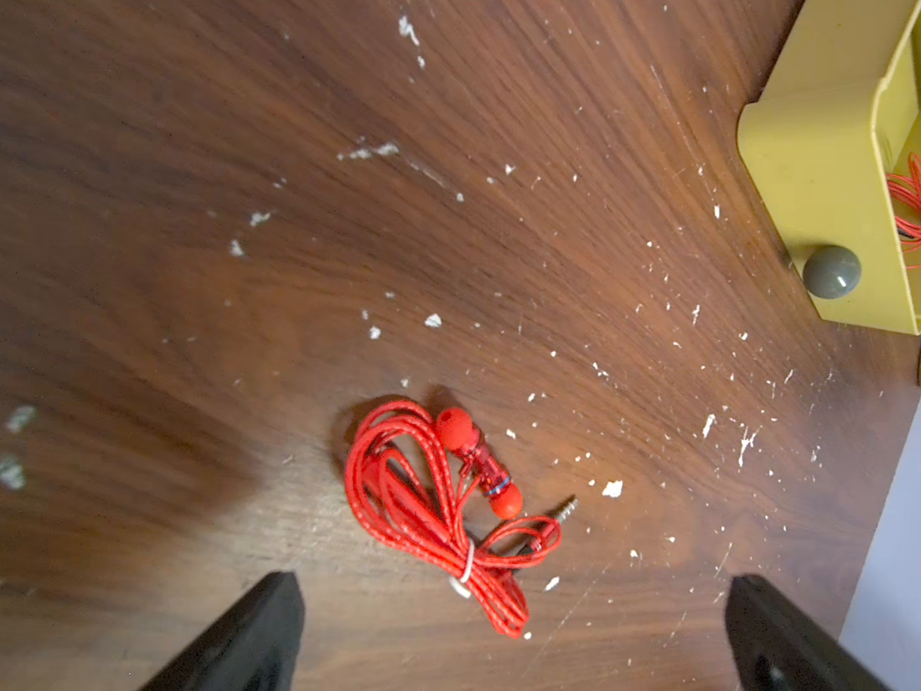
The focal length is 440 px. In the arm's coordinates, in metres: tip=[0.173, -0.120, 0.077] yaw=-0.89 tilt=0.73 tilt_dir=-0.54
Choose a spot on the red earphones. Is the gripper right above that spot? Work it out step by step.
Red earphones: at (434, 504)
Where the gripper would land: (413, 477)
Gap right in the picture ≈ 0.008 m
Gap up in the picture ≈ -0.013 m
Picture right, in the arm's axes = (cos(yaw), sin(yaw)) = (cos(-0.89), sin(-0.89)) = (0.629, -0.777)
Picture up, in the arm's axes = (-sin(yaw), cos(yaw)) = (0.777, 0.629)
Move = gap right * picture right + gap up * picture up = 0.008 * (0.629, -0.777) + (-0.013) * (0.777, 0.629) = (-0.005, -0.014) m
Goal = tip + move = (0.173, -0.120) + (-0.005, -0.014) = (0.168, -0.134) m
Length of the move = sqrt((-0.005)^2 + (-0.014)^2) = 0.015 m
Lined up (within 0.02 m)? 0.015 < 0.02, so yes
